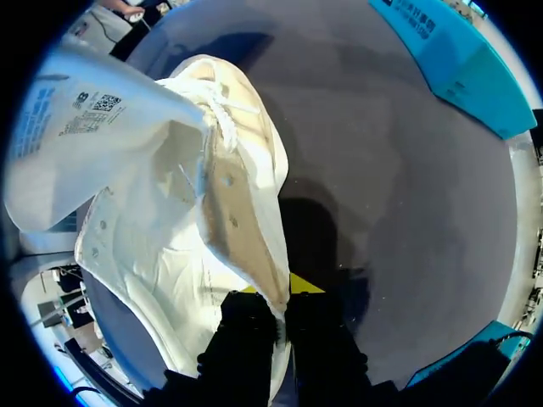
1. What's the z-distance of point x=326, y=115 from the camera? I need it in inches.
Approximately 5.9 inches.
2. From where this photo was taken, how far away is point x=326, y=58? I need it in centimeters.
15.5 centimeters or so.
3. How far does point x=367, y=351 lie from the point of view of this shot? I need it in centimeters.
I'd say 13.5 centimeters.
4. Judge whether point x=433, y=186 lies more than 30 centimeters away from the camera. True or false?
False.
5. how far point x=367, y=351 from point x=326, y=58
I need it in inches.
The distance is about 13.7 inches.
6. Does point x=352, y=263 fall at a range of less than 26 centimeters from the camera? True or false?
True.
